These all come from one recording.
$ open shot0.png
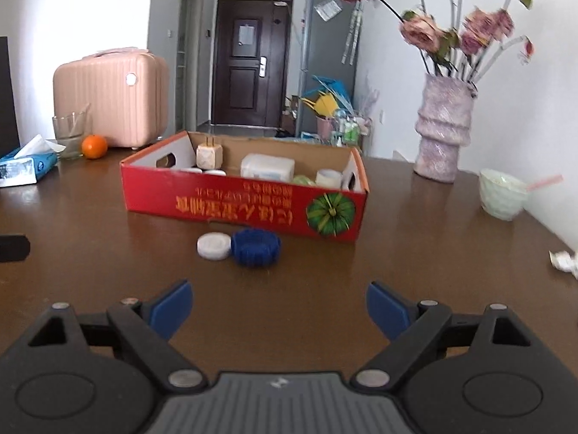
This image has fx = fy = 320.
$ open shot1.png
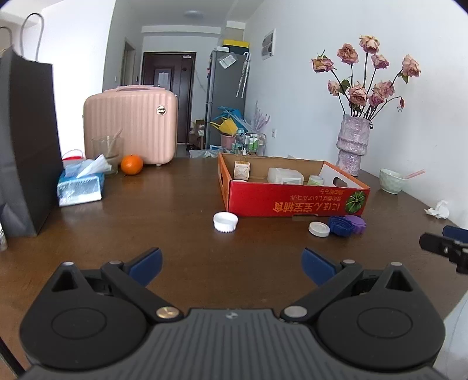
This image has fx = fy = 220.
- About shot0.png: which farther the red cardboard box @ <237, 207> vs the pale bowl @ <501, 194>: the pale bowl
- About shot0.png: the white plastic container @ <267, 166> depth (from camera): 525 mm
